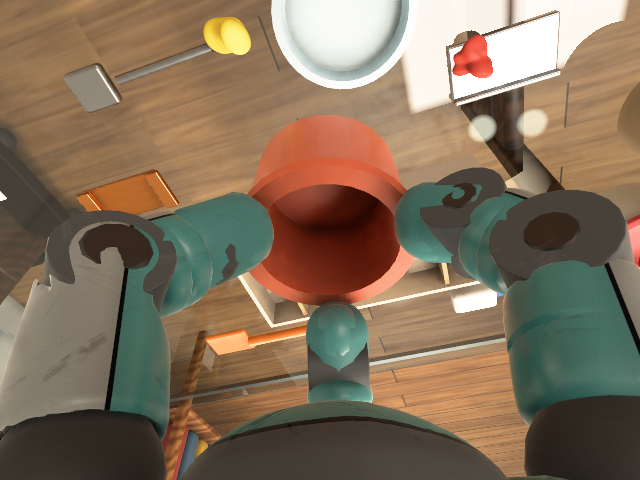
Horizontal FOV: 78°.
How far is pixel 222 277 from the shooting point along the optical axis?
3.88 inches

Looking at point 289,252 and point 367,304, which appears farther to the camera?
point 367,304

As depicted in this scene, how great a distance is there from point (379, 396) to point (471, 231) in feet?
7.539

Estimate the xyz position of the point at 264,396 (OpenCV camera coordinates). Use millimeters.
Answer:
(-310, 874, 2187)

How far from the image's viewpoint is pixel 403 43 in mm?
307

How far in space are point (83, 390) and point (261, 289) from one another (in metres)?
0.449

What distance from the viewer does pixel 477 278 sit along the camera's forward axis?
0.302 ft

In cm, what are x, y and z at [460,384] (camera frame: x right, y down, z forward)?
(75.8, 77.9, 211.2)

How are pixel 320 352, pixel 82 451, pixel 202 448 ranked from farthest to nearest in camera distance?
pixel 202 448
pixel 320 352
pixel 82 451

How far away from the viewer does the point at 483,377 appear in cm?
206.8

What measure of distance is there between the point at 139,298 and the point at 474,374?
7.412ft

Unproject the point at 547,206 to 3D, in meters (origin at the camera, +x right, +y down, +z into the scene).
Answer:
(0.045, -0.007, 0.078)

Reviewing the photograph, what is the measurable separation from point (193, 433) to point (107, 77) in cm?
161.0

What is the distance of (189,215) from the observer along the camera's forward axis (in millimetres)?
95

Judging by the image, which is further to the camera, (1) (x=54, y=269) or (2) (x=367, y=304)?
(2) (x=367, y=304)

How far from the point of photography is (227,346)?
0.594 m

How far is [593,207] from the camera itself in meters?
0.072

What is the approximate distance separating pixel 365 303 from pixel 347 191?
0.343 m

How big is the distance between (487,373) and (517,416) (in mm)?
562

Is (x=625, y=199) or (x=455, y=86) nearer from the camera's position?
(x=455, y=86)

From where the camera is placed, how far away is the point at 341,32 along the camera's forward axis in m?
0.319

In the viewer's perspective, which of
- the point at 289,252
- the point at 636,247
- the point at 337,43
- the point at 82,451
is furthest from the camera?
the point at 636,247

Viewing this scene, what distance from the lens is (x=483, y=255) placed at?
8.5cm
